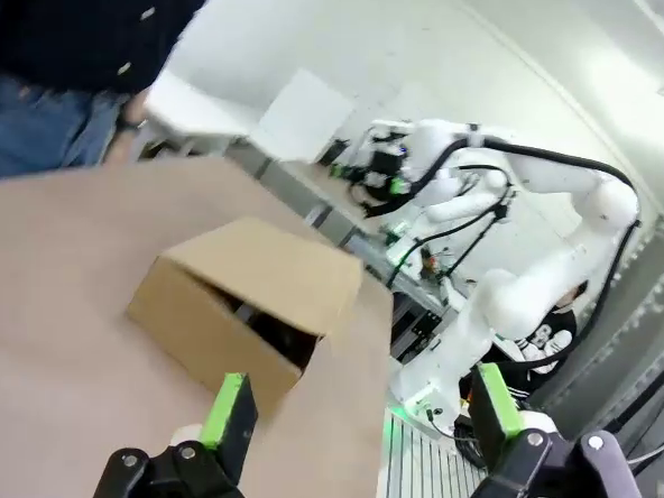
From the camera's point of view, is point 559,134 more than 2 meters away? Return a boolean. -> True
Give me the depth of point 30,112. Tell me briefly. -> The depth is 0.45 meters.
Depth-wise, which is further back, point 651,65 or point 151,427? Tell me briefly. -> Point 651,65 is farther.
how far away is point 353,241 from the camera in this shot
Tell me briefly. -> Somewhere near 1.87 meters.
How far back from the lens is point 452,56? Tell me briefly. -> The camera is 2.95 meters from point 452,56.
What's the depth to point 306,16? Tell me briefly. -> Somewhere near 2.96 meters.
